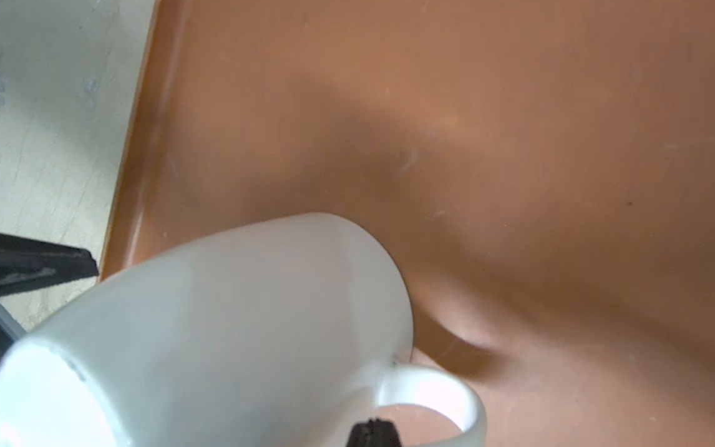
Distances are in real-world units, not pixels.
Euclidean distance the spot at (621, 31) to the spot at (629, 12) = 0.005 m
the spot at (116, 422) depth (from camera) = 0.081 m
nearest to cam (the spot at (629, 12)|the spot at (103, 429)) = the spot at (103, 429)
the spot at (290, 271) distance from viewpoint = 0.122 m
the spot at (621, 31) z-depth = 0.119 m
